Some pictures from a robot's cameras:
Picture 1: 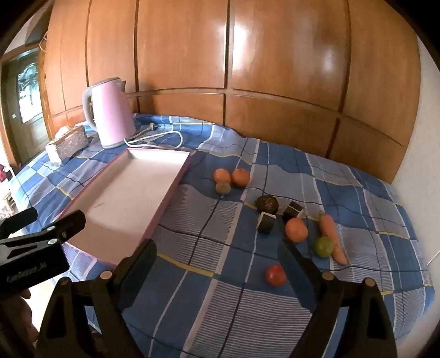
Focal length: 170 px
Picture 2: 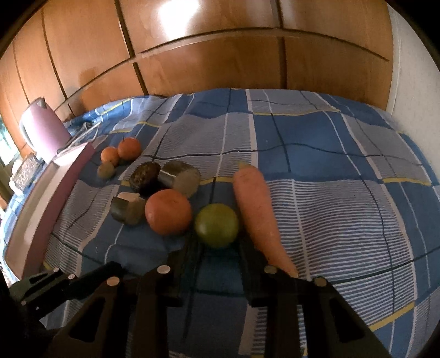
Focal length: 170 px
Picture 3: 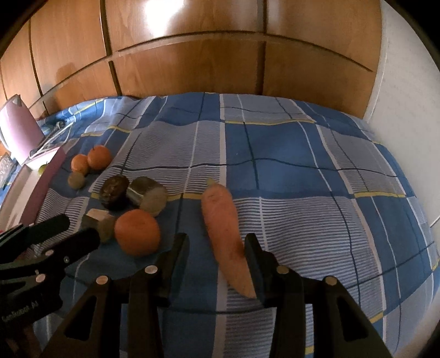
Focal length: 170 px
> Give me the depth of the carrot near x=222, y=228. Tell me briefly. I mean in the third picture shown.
12.8 cm or so.
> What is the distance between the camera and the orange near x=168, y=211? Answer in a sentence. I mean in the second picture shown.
That's 12.5 cm.
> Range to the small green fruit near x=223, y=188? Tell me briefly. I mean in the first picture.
Somewhere near 32.4 cm.
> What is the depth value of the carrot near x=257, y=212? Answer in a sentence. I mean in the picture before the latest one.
The depth is 12.1 cm.
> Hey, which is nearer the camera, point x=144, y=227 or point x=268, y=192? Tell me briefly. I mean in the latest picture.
Point x=144, y=227, I think.
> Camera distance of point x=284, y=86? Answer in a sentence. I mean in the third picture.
It's roughly 35.4 cm from the lens.
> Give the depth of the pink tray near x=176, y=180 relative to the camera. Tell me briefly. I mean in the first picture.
About 32.1 cm.
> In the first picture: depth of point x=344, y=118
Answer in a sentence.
I'd say 40.8 cm.
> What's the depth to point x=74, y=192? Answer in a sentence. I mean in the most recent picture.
That's 18.6 cm.
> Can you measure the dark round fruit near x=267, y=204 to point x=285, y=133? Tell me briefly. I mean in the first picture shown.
Approximately 35.2 cm.
